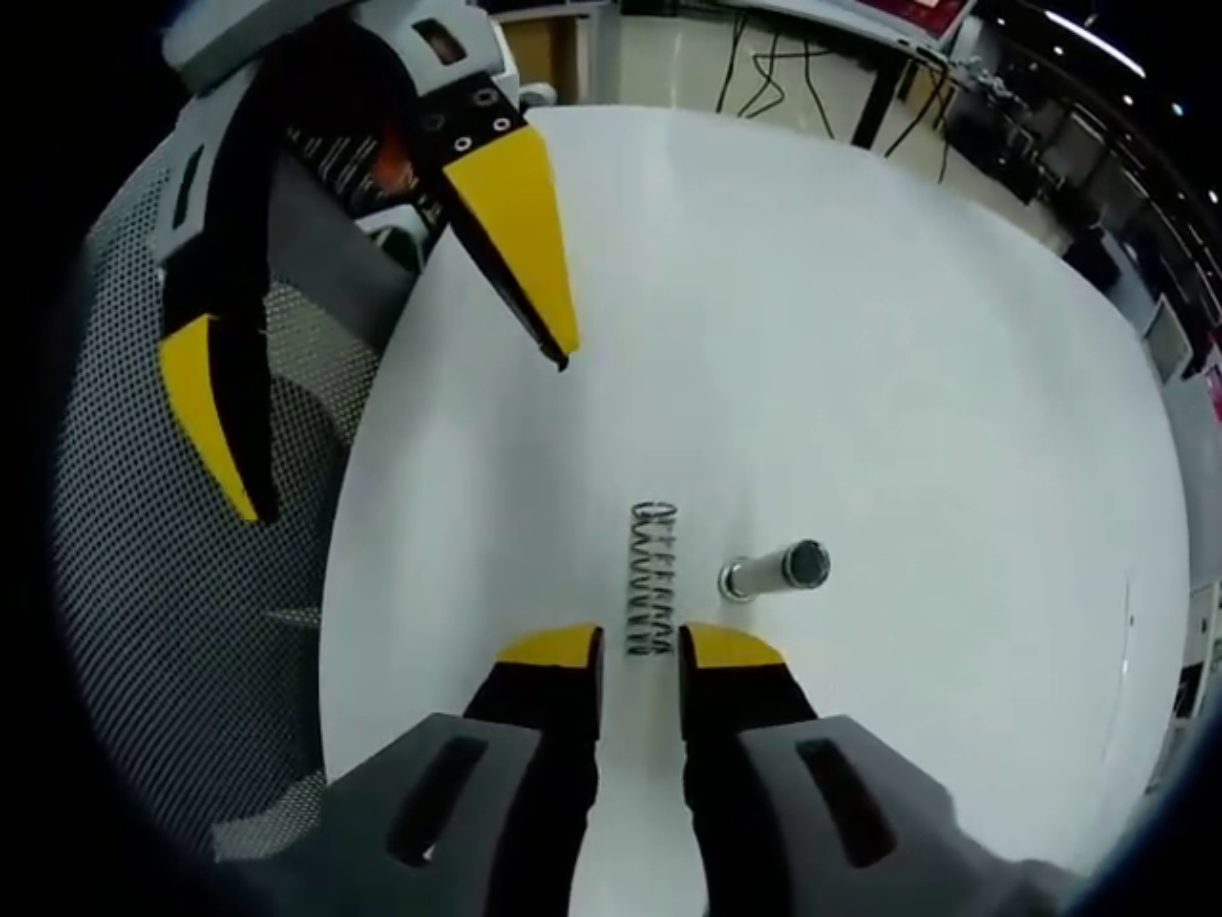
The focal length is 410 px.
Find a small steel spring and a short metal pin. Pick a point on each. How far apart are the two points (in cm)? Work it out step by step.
Small steel spring: pixel (653, 568), depth ≈ 13.5 cm
Short metal pin: pixel (776, 568), depth ≈ 8.7 cm
Offset in the image plane ≈ 2.8 cm
Depth offset = 13.5 - 8.7 = 4.8 cm
Straight-line distance = sqrt(offset in the image plane^2 + depth offset^2) = sqrt(2.8^2 + 4.8^2) = 5.6 cm
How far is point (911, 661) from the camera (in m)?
0.12
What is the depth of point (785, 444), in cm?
15.6
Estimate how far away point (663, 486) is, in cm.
15.0
